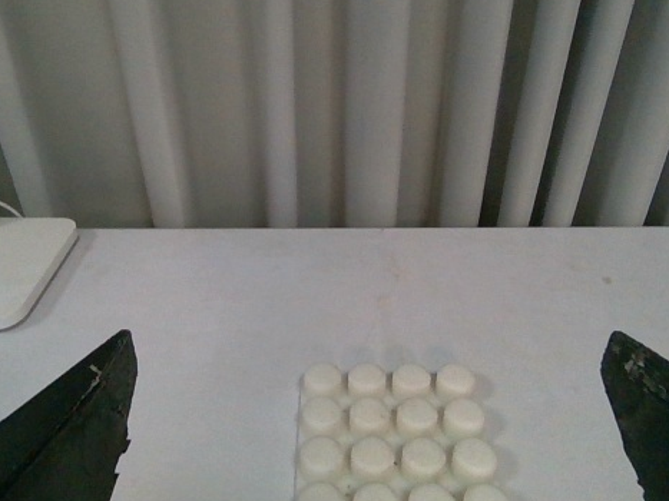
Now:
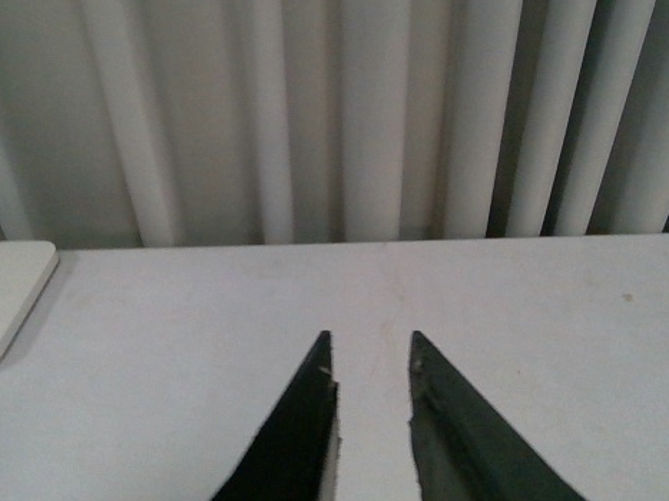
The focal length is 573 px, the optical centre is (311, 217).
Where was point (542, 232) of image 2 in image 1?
[530, 223]
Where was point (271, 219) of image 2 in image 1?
[276, 206]
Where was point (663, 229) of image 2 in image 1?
[644, 222]
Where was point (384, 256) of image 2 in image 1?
[382, 241]
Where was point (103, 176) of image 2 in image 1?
[121, 161]
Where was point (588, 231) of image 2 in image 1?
[573, 222]
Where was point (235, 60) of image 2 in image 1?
[248, 55]
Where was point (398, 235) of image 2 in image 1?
[396, 223]
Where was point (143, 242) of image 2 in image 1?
[156, 224]
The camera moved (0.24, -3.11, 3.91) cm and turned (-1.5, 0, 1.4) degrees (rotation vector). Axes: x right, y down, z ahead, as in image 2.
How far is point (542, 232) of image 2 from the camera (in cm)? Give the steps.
In image 1: (530, 223)
Lens distortion: small
Corrected for the turn = (530, 223) rotated by (1.5, 0, -1.4) degrees = (530, 203)
Disparity in y = 203 - 232 = -29 px
Pixels from centre = 203 - 217 = -14 px
Depth = (focal length × move down - pixels from centre × move ahead) / disparity = (573 × (-3.11) - (-14) × 3.91) / (-29) = (-1782.03 - (-54.74)) / (-29) = -1727.29 / (-29) = 59.6 cm
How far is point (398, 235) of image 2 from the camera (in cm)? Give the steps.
In image 1: (396, 223)
Lens distortion: small
Corrected for the turn = (396, 223) rotated by (1.5, 0, -1.4) degrees = (396, 206)
Disparity in y = 206 - 235 = -29 px
Pixels from centre = 206 - 217 = -11 px
Depth = (focal length × move down - pixels from centre × move ahead) / disparity = (573 × (-3.11) - (-11) × 3.91) / (-29) = (-1782.03 - (-43.01)) / (-29) = -1739.02 / (-29) = 60.0 cm
